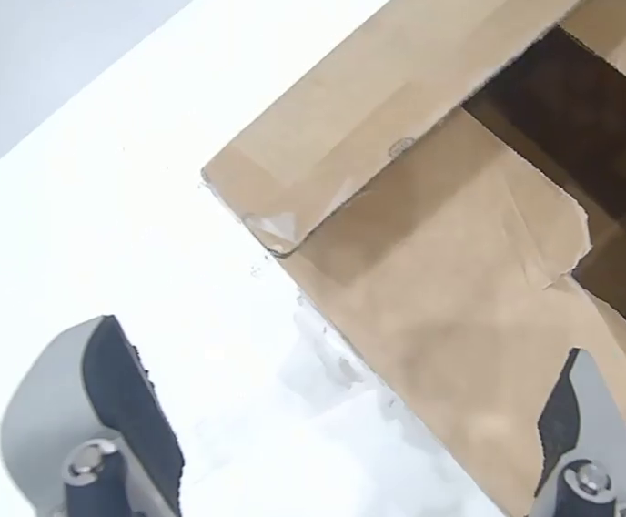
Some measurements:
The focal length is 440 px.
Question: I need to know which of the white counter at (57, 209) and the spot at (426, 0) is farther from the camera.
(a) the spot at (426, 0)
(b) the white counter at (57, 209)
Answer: b

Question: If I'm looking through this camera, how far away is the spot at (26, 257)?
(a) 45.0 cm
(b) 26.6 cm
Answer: a

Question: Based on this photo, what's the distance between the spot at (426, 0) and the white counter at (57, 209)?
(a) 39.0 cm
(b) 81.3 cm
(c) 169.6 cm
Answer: a

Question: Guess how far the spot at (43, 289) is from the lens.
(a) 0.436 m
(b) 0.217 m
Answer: a

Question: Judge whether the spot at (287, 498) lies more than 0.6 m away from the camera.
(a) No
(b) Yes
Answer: a

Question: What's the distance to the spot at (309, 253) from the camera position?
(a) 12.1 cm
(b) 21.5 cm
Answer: b

